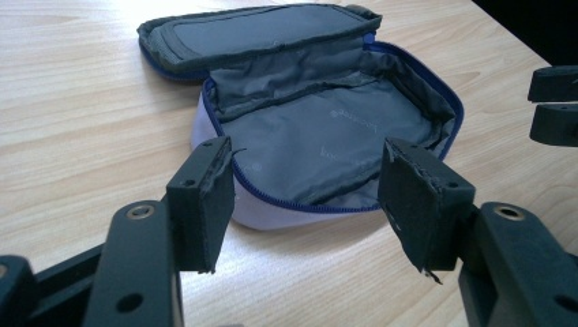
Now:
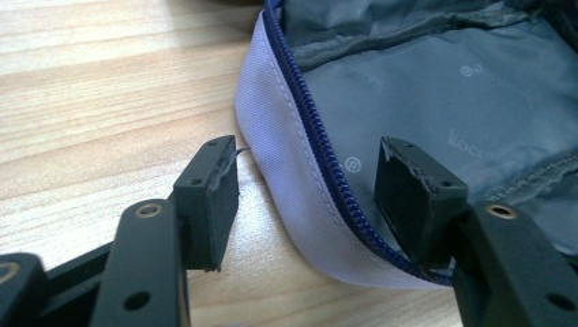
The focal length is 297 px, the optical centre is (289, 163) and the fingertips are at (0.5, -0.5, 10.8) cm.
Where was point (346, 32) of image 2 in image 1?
[258, 96]
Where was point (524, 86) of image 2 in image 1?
[371, 120]
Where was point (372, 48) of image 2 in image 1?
[273, 104]
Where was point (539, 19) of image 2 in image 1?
[384, 80]
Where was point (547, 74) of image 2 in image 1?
[386, 112]
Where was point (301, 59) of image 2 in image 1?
[229, 113]
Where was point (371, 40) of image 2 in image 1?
[272, 100]
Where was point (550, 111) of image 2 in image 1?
[388, 132]
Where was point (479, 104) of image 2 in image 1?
[341, 132]
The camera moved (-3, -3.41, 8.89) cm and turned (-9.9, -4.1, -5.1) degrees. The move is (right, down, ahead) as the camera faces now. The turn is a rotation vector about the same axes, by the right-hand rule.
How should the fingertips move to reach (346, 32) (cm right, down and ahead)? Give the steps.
In image 1: (258, 96)
Lens distortion: small
With the camera's turn undone = (258, 96) rotated by (9.9, 4.1, 5.1) degrees = (287, 38)
Disparity in x = 287 − 346 = -59 px
Pixels from centre = 287 − 289 = -2 px
Depth = (focal length × move right − pixels from centre × move ahead) ÷ disparity = (297 × (-3) − (-2) × 8.89) ÷ (-59) = (-891 − (-17.78)) ÷ (-59) = -873.22 ÷ (-59) = 14.8 cm
Right of the camera = (x − centre x) × depth ÷ focal length = (346 − 289) × 14.8 ÷ 297 = 2.8 cm
Down from the camera = (y − centre y) × depth ÷ focal length = (32 − 163) × 14.8 ÷ 297 = -6.5 cm
From the fingertips = (right, down, depth) − fingertips = (2.8, -6.5, 14.8) − (0.5, -0.5, 10.8) = (2.3, -6.0, 4.0) cm
Between the fingers? no
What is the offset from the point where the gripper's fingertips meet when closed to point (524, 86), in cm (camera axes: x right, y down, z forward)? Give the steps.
In image 1: (371, 120)
Lens distortion: small
With the camera's turn undone = (371, 120) rotated by (9.9, 4.1, 5.1) degrees = (404, 73)
Disparity in x = 404 − 524 = -120 px
Pixels from centre = 404 − 289 = 115 px
Depth = (focal length × move right − pixels from centre × move ahead) ÷ disparity = (297 × (-3) − 115 × 8.89) ÷ (-120) = (-891 − 1022.35) ÷ (-120) = -1913.35 ÷ (-120) = 15.9 cm
Right of the camera = (x − centre x) × depth ÷ focal length = (524 − 289) × 15.9 ÷ 297 = 12.6 cm
Down from the camera = (y − centre y) × depth ÷ focal length = (86 − 163) × 15.9 ÷ 297 = -4.1 cm
From the fingertips = (right, down, depth) − fingertips = (12.6, -4.1, 15.9) − (0.5, -0.5, 10.8) = (12.1, -3.6, 5.1) cm
Between the fingers? no
